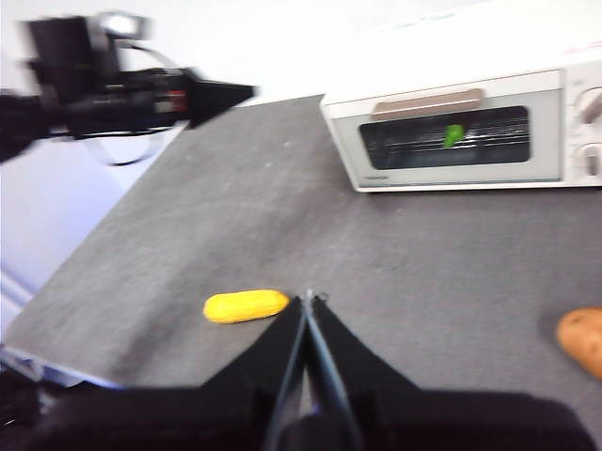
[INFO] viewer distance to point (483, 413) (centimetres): 5.5
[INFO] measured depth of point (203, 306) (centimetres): 69.6
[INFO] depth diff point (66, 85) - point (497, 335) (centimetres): -9.2
